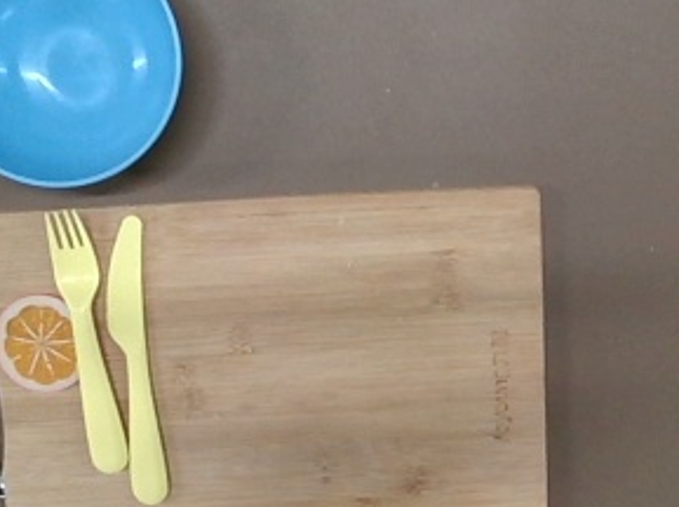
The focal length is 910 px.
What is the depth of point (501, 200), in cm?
52.8
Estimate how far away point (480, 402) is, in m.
0.546
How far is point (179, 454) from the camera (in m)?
0.546
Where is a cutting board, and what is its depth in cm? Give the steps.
Pixel: (334, 404)
Endpoints: (0, 403), (542, 378)
Size in pixels = √((542 - 0)² + (403 - 378)²) = 543 px
Physical size ≈ 32.2 cm
Depth = focal length × physical size / size in pixels = 910 × 32.2 / 543 = 54.0 cm
